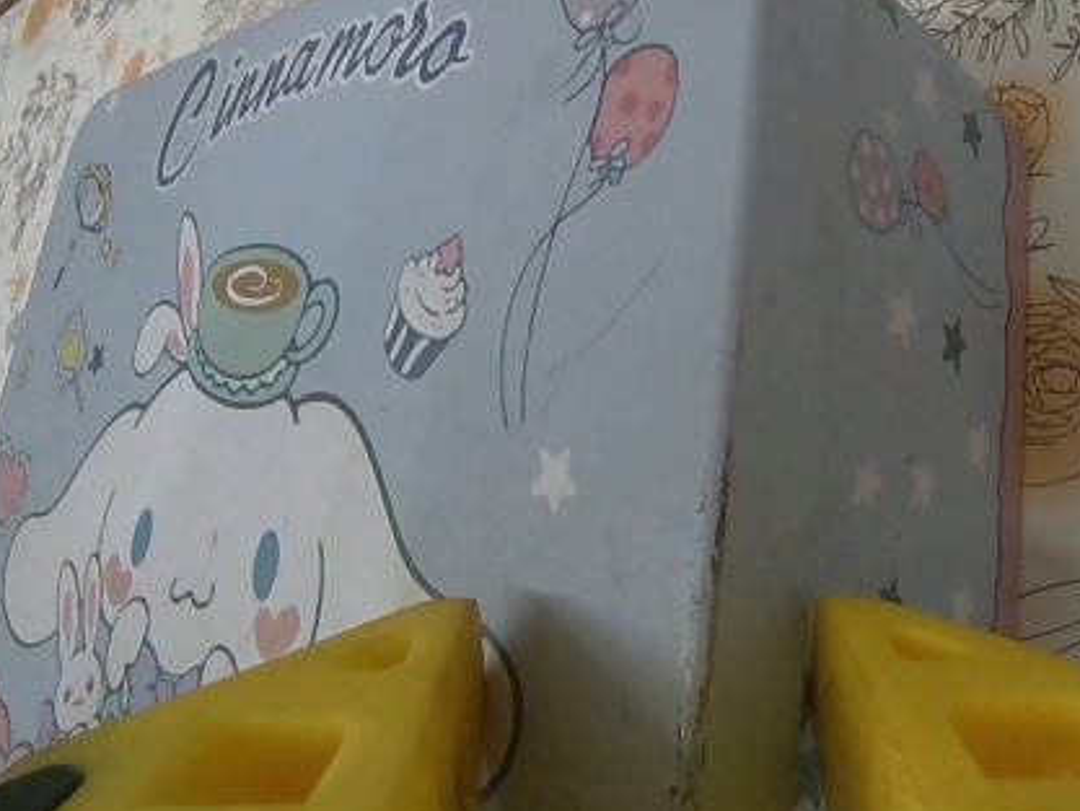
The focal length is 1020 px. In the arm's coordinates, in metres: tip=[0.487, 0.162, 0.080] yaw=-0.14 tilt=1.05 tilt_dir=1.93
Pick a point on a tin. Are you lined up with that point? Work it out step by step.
Tin: at (451, 294)
Spot straight below the gripper: (652, 651)
Error right in the picture ~ -0.016 m
Error up in the picture ~ 0.037 m
Picture right, in the arm's axes = (cos(yaw), sin(yaw)) = (cos(-0.14), sin(-0.14)) = (0.990, -0.140)
Picture up, in the arm's axes = (-sin(yaw), cos(yaw)) = (0.140, 0.990)
Move = error right * picture right + error up * picture up = -0.016 * (0.990, -0.140) + 0.037 * (0.140, 0.990) = (-0.011, 0.039) m
Goal = tip + move = (0.487, 0.162) + (-0.011, 0.039) = (0.476, 0.201) m
Length of the move = sqrt((-0.011)**2 + 0.039**2) = 0.041 m
Lined up (within 0.02 m)? 0.041 >= 0.02, so no
